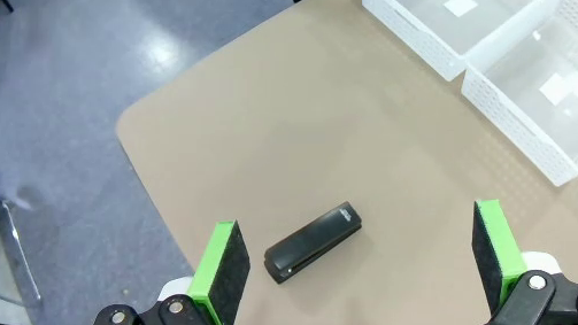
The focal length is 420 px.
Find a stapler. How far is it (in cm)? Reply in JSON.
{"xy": [315, 244], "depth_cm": 43.3}
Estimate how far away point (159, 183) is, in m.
0.513
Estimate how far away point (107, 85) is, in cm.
169.0
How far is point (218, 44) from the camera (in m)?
1.784
